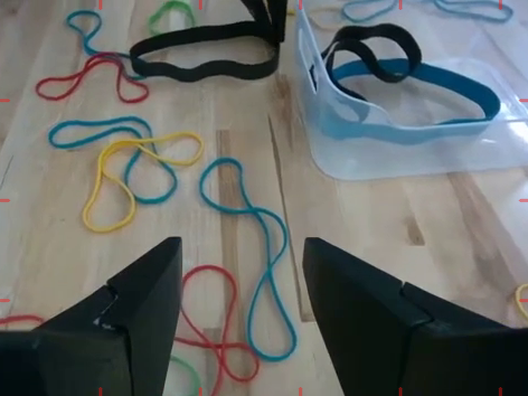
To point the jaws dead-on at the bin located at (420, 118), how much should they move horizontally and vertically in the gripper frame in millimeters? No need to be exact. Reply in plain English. 155 mm to the right and 13 mm up should do it.
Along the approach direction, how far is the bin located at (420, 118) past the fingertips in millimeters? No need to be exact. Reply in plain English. The bin located at (420, 118) is 200 mm ahead.
